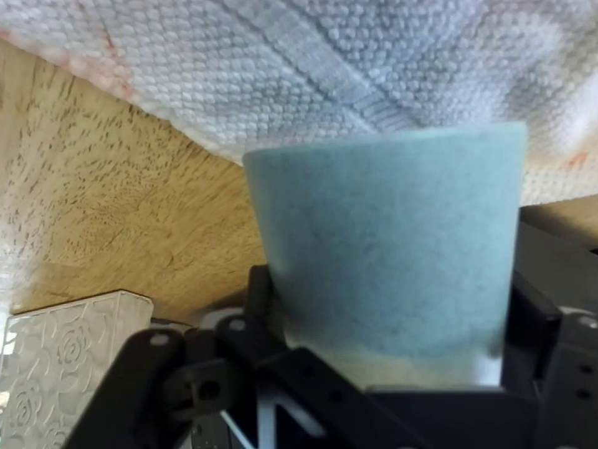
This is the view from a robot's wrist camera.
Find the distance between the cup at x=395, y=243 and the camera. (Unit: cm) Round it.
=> The distance between the lens and the cup at x=395, y=243 is 12 centimetres.
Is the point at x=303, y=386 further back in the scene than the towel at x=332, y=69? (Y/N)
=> N
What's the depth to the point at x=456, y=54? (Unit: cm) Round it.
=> The point at x=456, y=54 has a depth from the camera of 17 centimetres.
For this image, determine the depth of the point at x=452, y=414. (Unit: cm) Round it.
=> The point at x=452, y=414 sits 9 centimetres from the camera.
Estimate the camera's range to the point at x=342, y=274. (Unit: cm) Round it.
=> The z-distance from the camera to the point at x=342, y=274 is 12 centimetres.
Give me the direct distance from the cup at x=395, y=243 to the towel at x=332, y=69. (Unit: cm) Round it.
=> Measured point to point, the cup at x=395, y=243 and the towel at x=332, y=69 are 8 centimetres apart.
